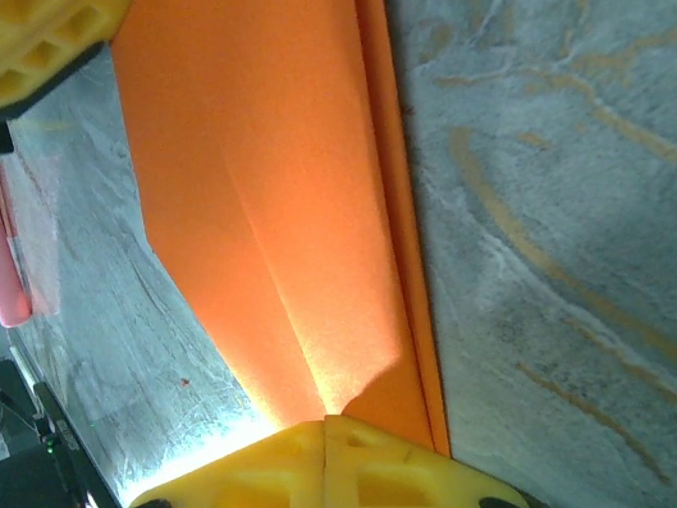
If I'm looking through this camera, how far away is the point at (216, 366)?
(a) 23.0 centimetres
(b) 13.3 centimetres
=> (b)
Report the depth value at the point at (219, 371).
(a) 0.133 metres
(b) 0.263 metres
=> (a)
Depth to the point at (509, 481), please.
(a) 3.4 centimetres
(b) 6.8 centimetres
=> (b)
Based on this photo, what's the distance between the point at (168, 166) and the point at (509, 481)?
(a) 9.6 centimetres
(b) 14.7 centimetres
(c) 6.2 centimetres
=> (a)
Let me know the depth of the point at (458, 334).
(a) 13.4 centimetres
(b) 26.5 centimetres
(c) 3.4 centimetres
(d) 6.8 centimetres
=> (d)
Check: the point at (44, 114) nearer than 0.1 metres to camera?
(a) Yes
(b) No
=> (b)
